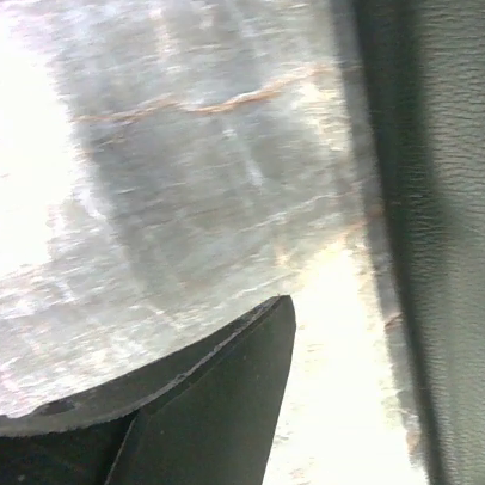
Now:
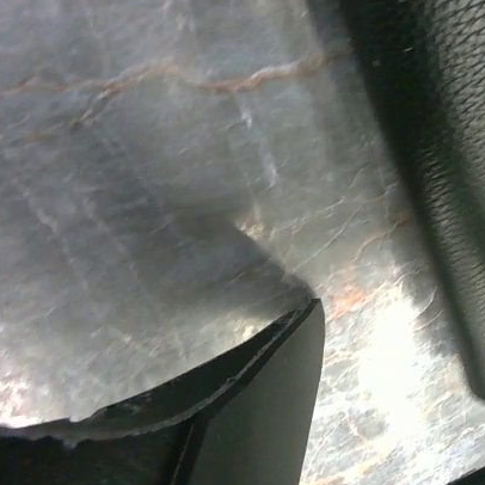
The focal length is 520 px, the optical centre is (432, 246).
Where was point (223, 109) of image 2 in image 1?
[212, 127]
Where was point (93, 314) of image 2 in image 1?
[133, 290]
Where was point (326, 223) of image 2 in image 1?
[308, 216]
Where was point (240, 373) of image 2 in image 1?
on the gripper
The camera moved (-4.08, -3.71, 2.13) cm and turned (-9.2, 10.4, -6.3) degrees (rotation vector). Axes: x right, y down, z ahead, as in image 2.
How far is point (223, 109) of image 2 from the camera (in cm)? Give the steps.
In image 1: (212, 127)
Lens distortion: small
Without the rotation = (212, 127) rotated by (9.2, -10.4, 6.3) degrees = (95, -17)
Shift in x = 95 - 223 = -128 px
Pixels from centre = 95 - 432 = -337 px
Depth = (focal length * move right - pixels from centre * move ahead) / shift = (520 * (-4.08) - (-337) * 2.13) / (-128) = (-2121.6 - (-717.81)) / (-128) = -1403.79 / (-128) = 11.0 cm
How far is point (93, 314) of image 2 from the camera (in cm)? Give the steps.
In image 1: (133, 290)
Lens distortion: small
Without the rotation = (133, 290) rotated by (9.2, -10.4, 6.3) degrees = (-10, 163)
Shift in y = 163 - 314 = -151 px
Pixels from centre = 163 - 246 = -83 px
Depth = (focal length * move down - pixels from centre * move ahead) / shift = (520 * (-3.71) - (-83) * 2.13) / (-151) = (-1929.2 - (-176.79)) / (-151) = -1752.41 / (-151) = 11.6 cm
